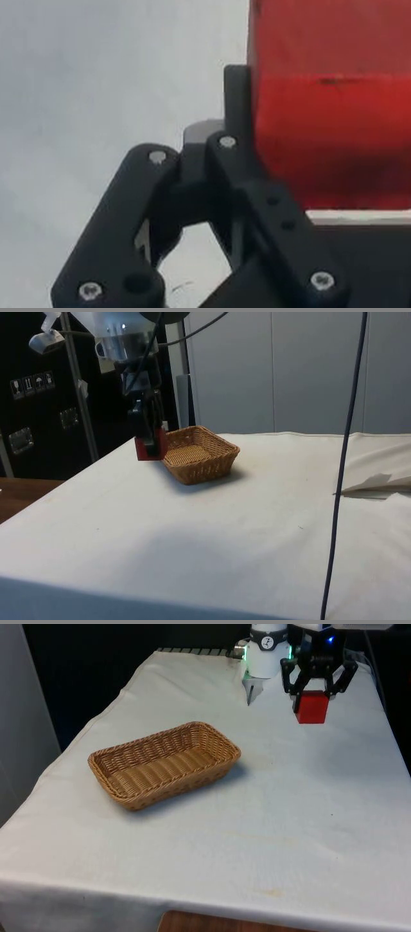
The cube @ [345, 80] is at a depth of 172 mm.
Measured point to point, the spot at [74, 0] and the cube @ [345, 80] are 259 mm apart.
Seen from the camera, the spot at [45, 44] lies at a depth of 422 mm.
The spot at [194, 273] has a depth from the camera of 539 mm.
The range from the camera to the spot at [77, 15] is 412 mm.
